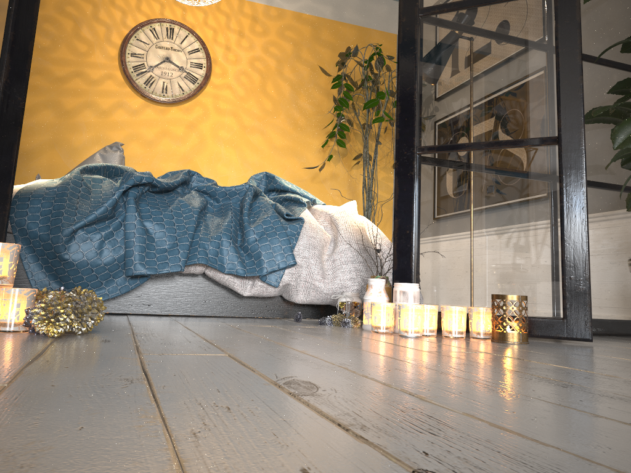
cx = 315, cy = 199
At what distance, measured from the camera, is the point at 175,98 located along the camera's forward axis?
14.5 feet

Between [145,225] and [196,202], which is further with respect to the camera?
[196,202]

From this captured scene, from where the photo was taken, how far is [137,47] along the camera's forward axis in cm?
439

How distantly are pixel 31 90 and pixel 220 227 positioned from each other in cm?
274

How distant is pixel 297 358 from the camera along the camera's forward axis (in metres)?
1.00

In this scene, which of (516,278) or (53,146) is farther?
(53,146)

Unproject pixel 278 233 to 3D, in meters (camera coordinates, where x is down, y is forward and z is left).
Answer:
(0.14, 2.21, 0.15)

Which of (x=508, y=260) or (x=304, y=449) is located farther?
(x=508, y=260)

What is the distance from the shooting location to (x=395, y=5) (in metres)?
5.34

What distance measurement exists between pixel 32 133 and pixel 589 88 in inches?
146

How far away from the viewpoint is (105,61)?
432 cm

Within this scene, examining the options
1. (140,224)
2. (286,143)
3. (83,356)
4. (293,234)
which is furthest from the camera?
(286,143)

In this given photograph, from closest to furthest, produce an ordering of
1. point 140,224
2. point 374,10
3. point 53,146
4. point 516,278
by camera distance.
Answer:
point 516,278, point 140,224, point 53,146, point 374,10

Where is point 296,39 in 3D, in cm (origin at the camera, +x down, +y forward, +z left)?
(-144, 492, 18)

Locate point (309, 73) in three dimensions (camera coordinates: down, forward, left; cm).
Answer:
(-113, 492, 6)

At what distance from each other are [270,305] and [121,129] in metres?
2.59

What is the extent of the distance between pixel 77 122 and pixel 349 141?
2265 millimetres

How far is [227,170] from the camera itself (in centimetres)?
453

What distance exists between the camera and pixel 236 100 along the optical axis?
4.65m

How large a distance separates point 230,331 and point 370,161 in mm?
3582

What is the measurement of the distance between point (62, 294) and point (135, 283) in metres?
0.86

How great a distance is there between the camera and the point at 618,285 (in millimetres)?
2327

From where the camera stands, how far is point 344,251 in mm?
2310
